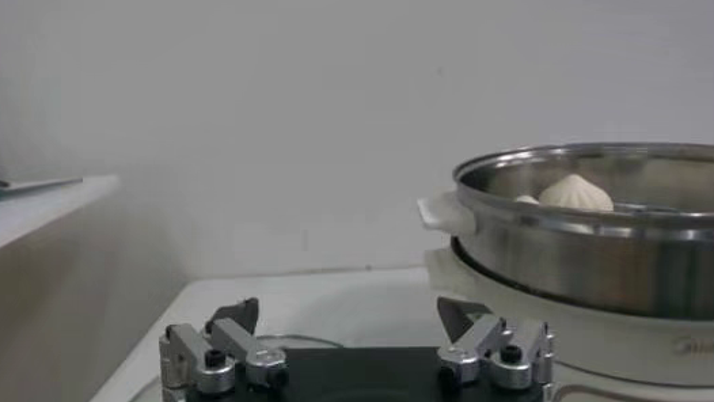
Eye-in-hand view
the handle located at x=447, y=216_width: 4cm.
